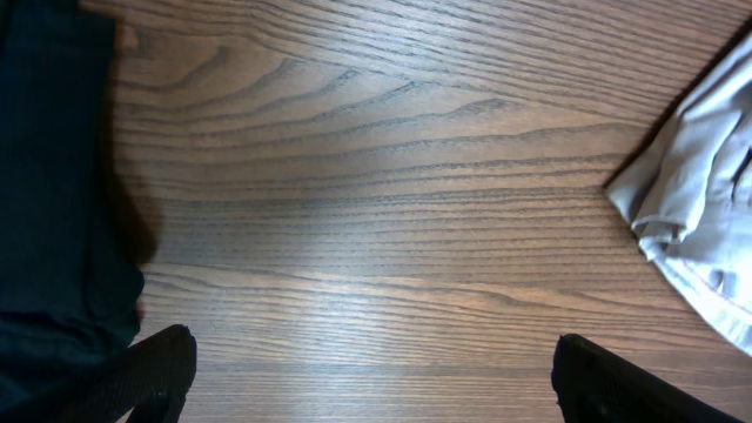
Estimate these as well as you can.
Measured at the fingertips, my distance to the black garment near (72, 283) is 0.161 m.
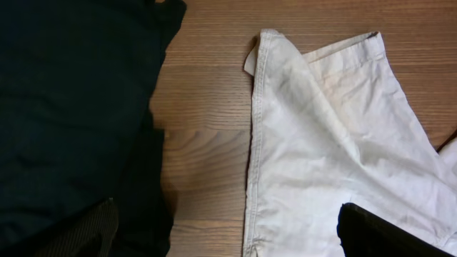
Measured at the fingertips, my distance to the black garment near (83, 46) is 0.297 m.
